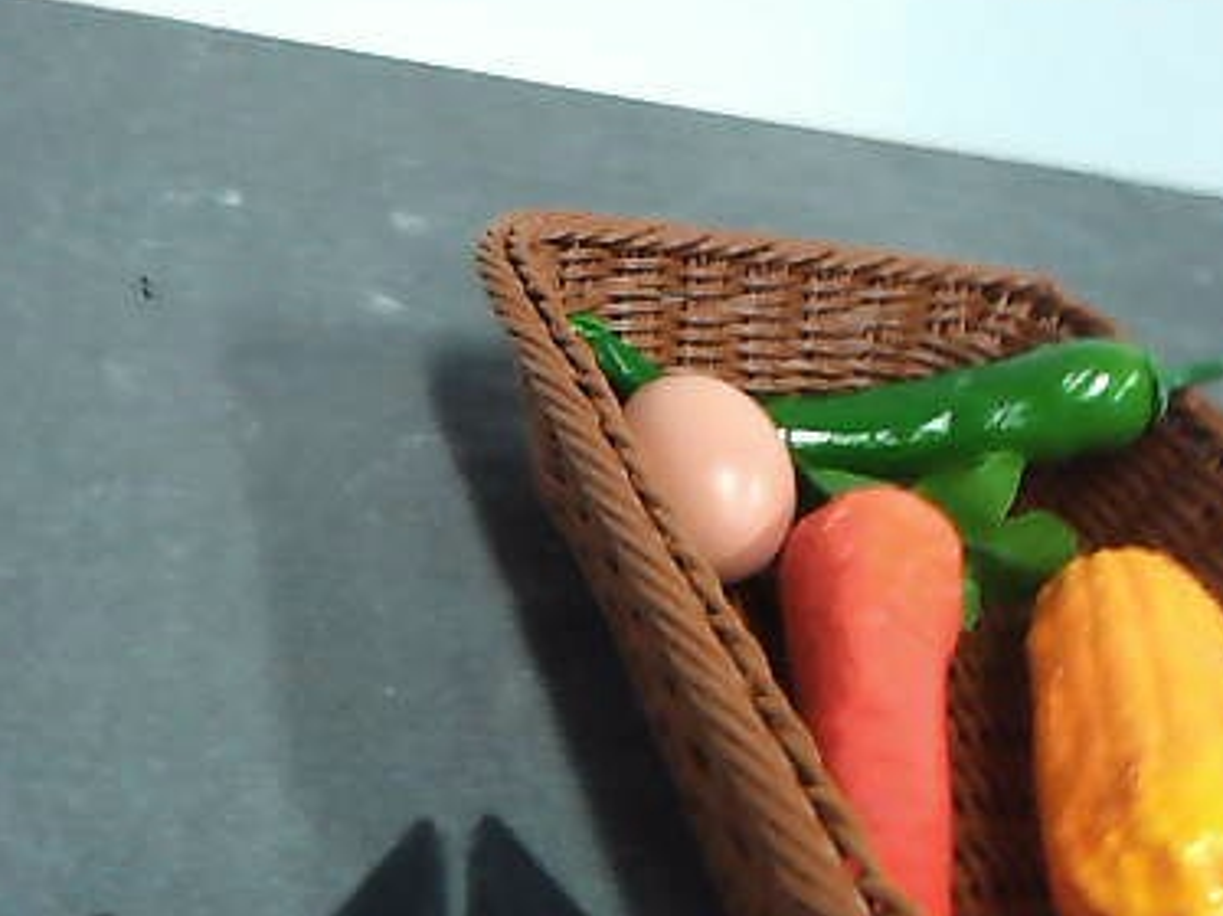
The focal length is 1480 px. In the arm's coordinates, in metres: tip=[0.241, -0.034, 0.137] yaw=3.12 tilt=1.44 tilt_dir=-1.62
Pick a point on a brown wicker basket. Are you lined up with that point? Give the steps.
Brown wicker basket: pixel (714, 669)
Going straight down, the gripper lands: below the picture
Offset right in the picture ≈ 0.054 m
Offset up in the picture ≈ 0.119 m
Picture right, in the arm's axes = (cos(yaw), sin(yaw)) = (cos(3.12), sin(3.12)) = (-1.000, 0.022)
Picture up, in the arm's axes = (-sin(yaw), cos(yaw)) = (-0.022, -1.000)
Move = offset right * picture right + offset up * picture up = 0.054 * (-1.000, 0.022) + 0.119 * (-0.022, -1.000) = (-0.057, -0.118) m
Target = tip + move = (0.241, -0.034) + (-0.057, -0.118) = (0.184, -0.152) m
Distance to move = sqrt((-0.057)^2 + (-0.118)^2) = 0.131 m
Lined up (within 0.02 m)? 0.131 >= 0.02, so no
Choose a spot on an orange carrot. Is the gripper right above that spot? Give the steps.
Orange carrot: pixel (874, 701)
Going straight down, the gripper lands: below the picture
Offset right in the picture ≈ 0.099 m
Offset up in the picture ≈ 0.150 m
Picture right, in the arm's axes = (cos(yaw), sin(yaw)) = (cos(3.12), sin(3.12)) = (-1.000, 0.022)
Picture up, in the arm's axes = (-sin(yaw), cos(yaw)) = (-0.022, -1.000)
Move = offset right * picture right + offset up * picture up = 0.099 * (-1.000, 0.022) + 0.150 * (-0.022, -1.000) = (-0.102, -0.148) m
Target = tip + move = (0.241, -0.034) + (-0.102, -0.148) = (0.139, -0.182) m
Distance to move = sqrt((-0.102)^2 + (-0.148)^2) = 0.180 m
Lined up (within 0.02 m)? 0.180 >= 0.02, so no
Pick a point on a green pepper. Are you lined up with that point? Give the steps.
Green pepper: pixel (956, 413)
Going straight down, the gripper lands: below the picture
Offset right in the picture ≈ 0.150 m
Offset up in the picture ≈ 0.278 m
Picture right, in the arm's axes = (cos(yaw), sin(yaw)) = (cos(3.12), sin(3.12)) = (-1.000, 0.022)
Picture up, in the arm's axes = (-sin(yaw), cos(yaw)) = (-0.022, -1.000)
Move = offset right * picture right + offset up * picture up = 0.150 * (-1.000, 0.022) + 0.278 * (-0.022, -1.000) = (-0.156, -0.275) m
Target = tip + move = (0.241, -0.034) + (-0.156, -0.275) = (0.085, -0.309) m
Distance to move = sqrt((-0.156)^2 + (-0.275)^2) = 0.316 m
Lined up (within 0.02 m)? 0.316 >= 0.02, so no
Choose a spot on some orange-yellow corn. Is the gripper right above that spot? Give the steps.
Orange-yellow corn: pixel (1169, 773)
Going straight down, the gripper lands: below the picture
Offset right in the picture ≈ 0.143 m
Offset up in the picture ≈ 0.122 m
Picture right, in the arm's axes = (cos(yaw), sin(yaw)) = (cos(3.12), sin(3.12)) = (-1.000, 0.022)
Picture up, in the arm's axes = (-sin(yaw), cos(yaw)) = (-0.022, -1.000)
Move = offset right * picture right + offset up * picture up = 0.143 * (-1.000, 0.022) + 0.122 * (-0.022, -1.000) = (-0.146, -0.119) m
Target = tip + move = (0.241, -0.034) + (-0.146, -0.119) = (0.095, -0.153) m
Distance to move = sqrt((-0.146)^2 + (-0.119)^2) = 0.188 m
Lined up (within 0.02 m)? 0.188 >= 0.02, so no
